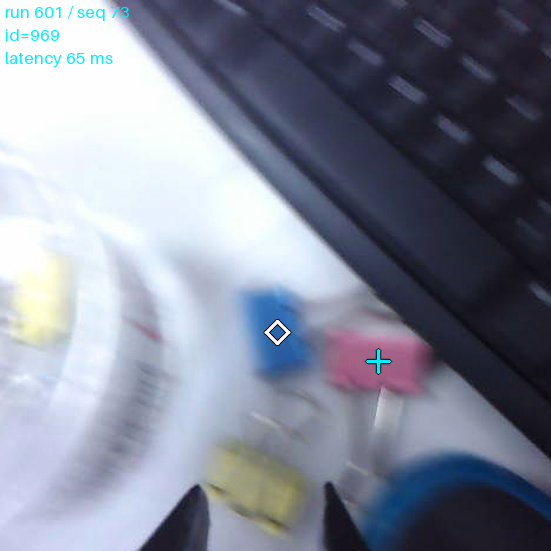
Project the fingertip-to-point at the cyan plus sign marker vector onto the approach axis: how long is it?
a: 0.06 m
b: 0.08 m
a: 0.06 m

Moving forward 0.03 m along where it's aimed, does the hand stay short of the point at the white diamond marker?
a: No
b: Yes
b: Yes

